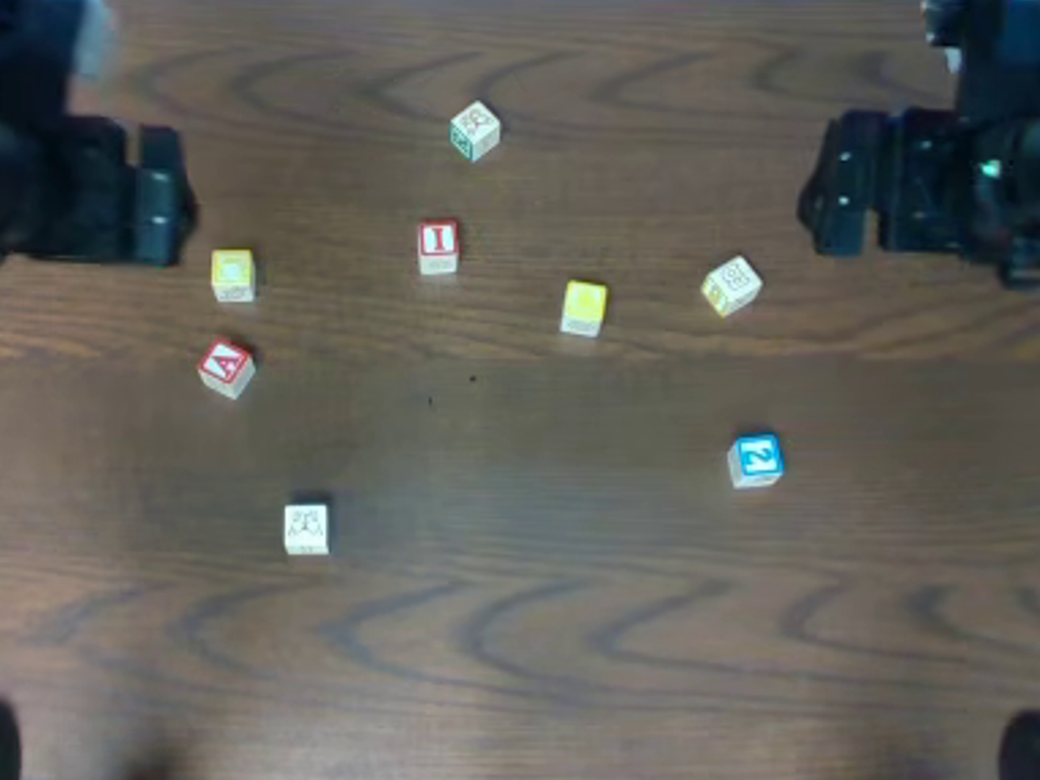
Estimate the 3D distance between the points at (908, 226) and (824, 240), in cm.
4.0
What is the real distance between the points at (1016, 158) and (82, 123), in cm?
41.7
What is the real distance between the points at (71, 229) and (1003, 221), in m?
0.424
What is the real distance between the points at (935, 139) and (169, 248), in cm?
36.6
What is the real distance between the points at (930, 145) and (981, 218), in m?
0.045
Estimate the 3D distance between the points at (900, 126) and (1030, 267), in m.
0.099
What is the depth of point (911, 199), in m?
0.576
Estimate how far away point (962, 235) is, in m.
0.580
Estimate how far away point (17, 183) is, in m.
0.543
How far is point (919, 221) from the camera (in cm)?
57.7
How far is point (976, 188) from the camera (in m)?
0.551
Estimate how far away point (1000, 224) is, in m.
0.548
